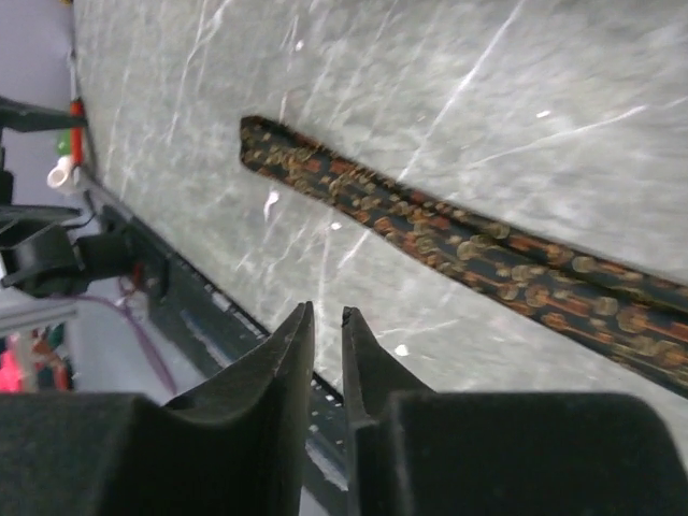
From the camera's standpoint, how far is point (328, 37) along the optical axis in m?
0.337

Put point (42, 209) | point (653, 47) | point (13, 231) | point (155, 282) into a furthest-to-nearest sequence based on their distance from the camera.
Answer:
point (155, 282) → point (13, 231) → point (42, 209) → point (653, 47)

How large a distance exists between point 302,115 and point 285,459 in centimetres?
33.3

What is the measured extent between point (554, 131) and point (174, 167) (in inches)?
16.69

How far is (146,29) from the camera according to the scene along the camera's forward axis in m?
0.526

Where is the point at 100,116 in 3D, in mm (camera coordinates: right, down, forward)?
(-351, -203, 667)

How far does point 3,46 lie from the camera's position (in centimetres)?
67.9

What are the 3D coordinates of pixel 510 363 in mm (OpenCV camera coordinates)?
(100, 64, 280)

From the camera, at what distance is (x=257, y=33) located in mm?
392

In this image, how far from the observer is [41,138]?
0.765m

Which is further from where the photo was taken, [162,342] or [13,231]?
[162,342]

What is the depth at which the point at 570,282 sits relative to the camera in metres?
0.238

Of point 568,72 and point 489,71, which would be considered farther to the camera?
point 489,71

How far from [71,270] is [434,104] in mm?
487

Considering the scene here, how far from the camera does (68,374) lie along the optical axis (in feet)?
3.284

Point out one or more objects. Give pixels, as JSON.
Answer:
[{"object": "tie", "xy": [526, 273]}]

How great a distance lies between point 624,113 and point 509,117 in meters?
0.057

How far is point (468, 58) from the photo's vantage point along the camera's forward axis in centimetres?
26.6
